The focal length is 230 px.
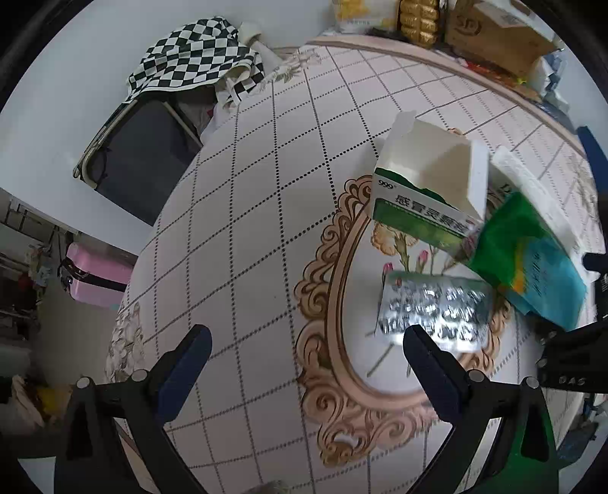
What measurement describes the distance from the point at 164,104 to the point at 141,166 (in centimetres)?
25.2

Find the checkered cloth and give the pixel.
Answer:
(194, 53)

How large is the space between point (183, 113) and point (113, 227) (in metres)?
0.569

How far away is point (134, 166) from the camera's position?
651 millimetres

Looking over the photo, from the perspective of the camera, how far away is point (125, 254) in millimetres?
868

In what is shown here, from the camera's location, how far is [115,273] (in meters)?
0.810

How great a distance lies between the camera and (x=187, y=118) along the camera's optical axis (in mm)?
701

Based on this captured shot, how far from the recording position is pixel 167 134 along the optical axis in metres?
0.674

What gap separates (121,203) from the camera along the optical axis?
701 mm

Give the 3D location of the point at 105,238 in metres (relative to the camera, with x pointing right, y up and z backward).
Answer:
(-0.878, 0.091, -0.738)

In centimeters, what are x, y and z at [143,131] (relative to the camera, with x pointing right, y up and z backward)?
(-58.1, 45.4, -58.8)

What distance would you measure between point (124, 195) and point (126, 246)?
0.290m

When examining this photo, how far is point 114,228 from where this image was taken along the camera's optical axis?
76.4cm

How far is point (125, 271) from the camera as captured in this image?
2.873ft
